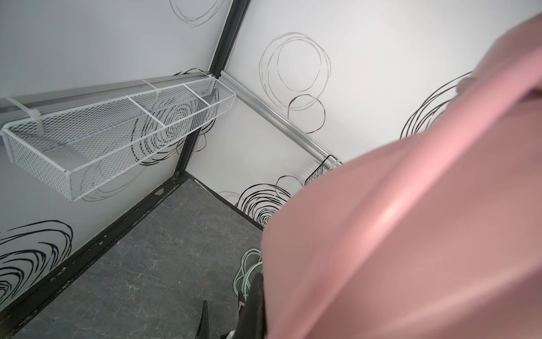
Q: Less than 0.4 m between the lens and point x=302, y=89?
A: No.
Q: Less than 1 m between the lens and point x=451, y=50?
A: Yes.
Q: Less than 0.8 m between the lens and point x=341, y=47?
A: Yes.
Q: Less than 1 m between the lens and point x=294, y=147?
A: Yes.
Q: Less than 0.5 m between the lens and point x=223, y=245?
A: No.
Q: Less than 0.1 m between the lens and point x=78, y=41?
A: No.
